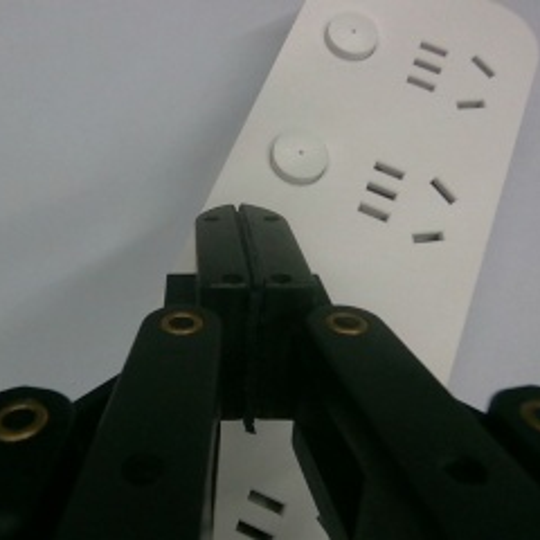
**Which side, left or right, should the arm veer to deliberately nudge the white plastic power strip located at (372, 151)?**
right

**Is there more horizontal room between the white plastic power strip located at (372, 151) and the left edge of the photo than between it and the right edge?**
yes

